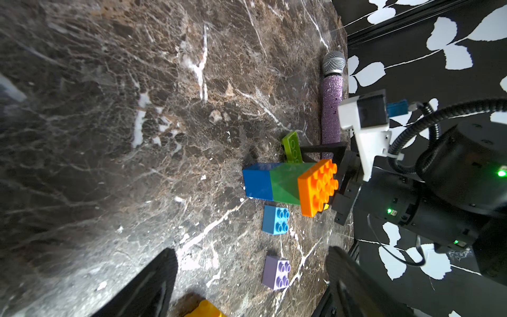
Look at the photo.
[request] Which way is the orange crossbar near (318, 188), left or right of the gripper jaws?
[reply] That's right.
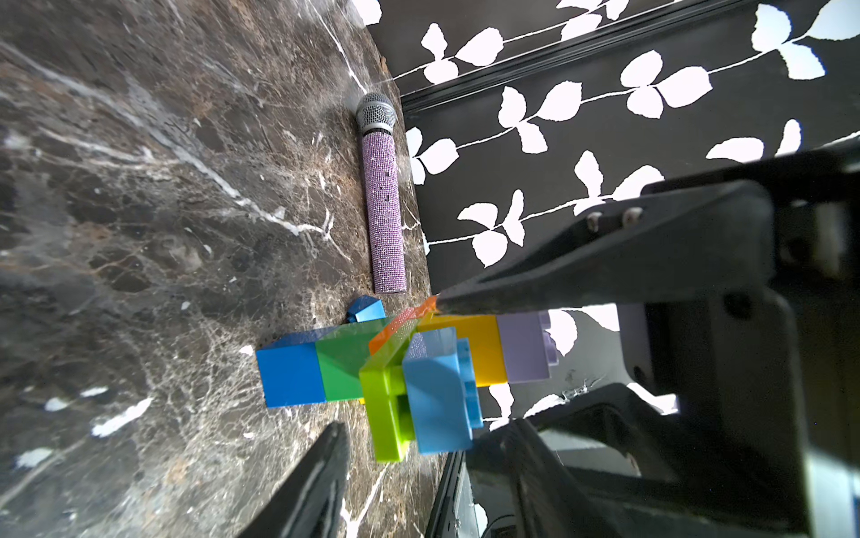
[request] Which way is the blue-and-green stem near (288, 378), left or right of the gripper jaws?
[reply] That's left.
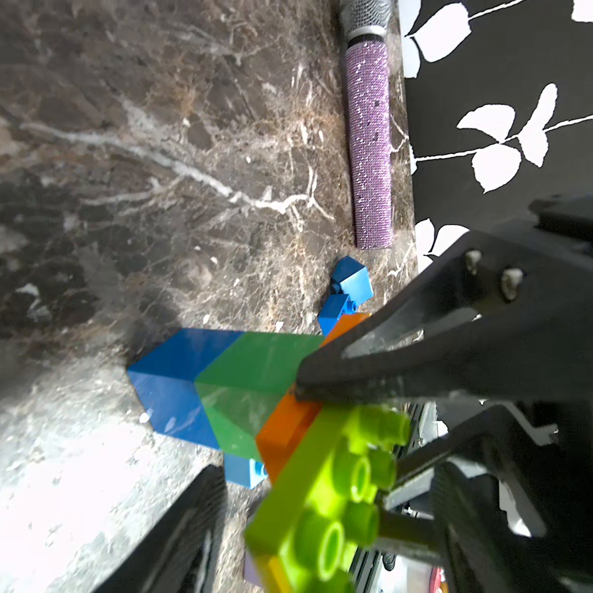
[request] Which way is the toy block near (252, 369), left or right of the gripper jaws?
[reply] That's left.
